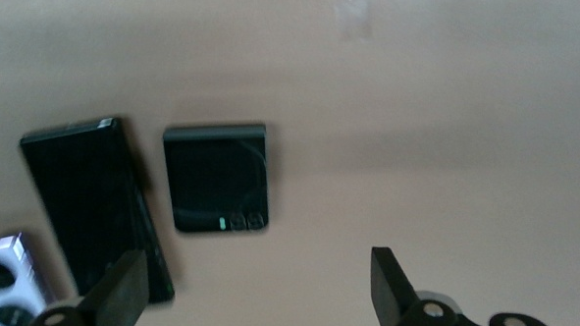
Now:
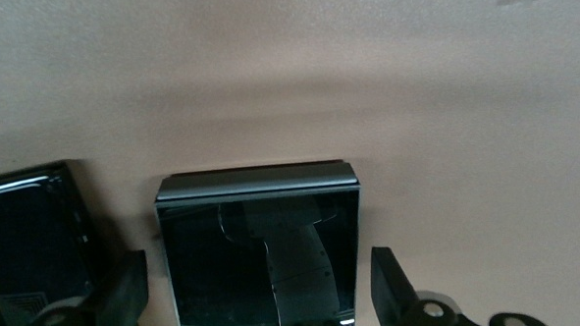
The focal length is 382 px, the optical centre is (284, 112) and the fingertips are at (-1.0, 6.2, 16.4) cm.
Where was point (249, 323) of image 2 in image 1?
[210, 209]
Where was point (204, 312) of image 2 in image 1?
[186, 201]
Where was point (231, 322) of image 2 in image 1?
[200, 208]
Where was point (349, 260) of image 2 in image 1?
[263, 175]
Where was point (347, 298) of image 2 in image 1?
[263, 199]
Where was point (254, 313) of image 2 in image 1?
[213, 204]
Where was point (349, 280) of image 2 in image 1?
[262, 186]
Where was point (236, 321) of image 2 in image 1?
[203, 207]
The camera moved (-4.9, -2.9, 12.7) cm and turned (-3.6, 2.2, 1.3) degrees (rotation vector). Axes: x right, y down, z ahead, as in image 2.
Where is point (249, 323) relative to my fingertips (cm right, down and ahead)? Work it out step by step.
In image 1: (210, 209)
Lens distortion: small
Corrected for the turn = (210, 209) rotated by (3.6, -2.2, -1.3) degrees = (198, 186)
Disparity in y = 186 - 323 = -137 px
Pixels from centre = 186 - 112 = 74 px
Depth = (focal length * move down - pixels from centre * move ahead) / disparity = (382 * (-2.9) - 74 * 12.7) / (-137) = (-1107.8 - 939.8) / (-137) = -2047.6 / (-137) = 14.9 cm
Right of the camera = (x - centre x) * depth / focal length = (249 - 284) * 14.9 / 382 = -1.4 cm
Down from the camera = (y - centre y) * depth / focal length = (323 - 112) * 14.9 / 382 = 8.2 cm
From the fingertips = (right, down, depth) - fingertips = (-1.4, 8.2, 14.9) - (-1.0, 6.2, 16.4) = (-0.4, 2.0, -1.5) cm
If I closed now, would that point be between the fingertips? no
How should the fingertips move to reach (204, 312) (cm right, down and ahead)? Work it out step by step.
In image 1: (186, 201)
Lens distortion: small
Corrected for the turn = (186, 201) rotated by (3.6, -2.2, -1.3) degrees = (173, 179)
Disparity in y = 179 - 312 = -133 px
Pixels from centre = 179 - 112 = 67 px
Depth = (focal length * move down - pixels from centre * move ahead) / disparity = (382 * (-2.9) - 67 * 12.7) / (-133) = (-1107.8 - 850.9) / (-133) = -1958.7 / (-133) = 14.7 cm
Right of the camera = (x - centre x) * depth / focal length = (204 - 284) * 14.7 / 382 = -3.1 cm
Down from the camera = (y - centre y) * depth / focal length = (312 - 112) * 14.7 / 382 = 7.7 cm
From the fingertips = (right, down, depth) - fingertips = (-3.1, 7.7, 14.7) - (-1.0, 6.2, 16.4) = (-2.1, 1.5, -1.7) cm
If I closed now, would that point be between the fingertips? maybe
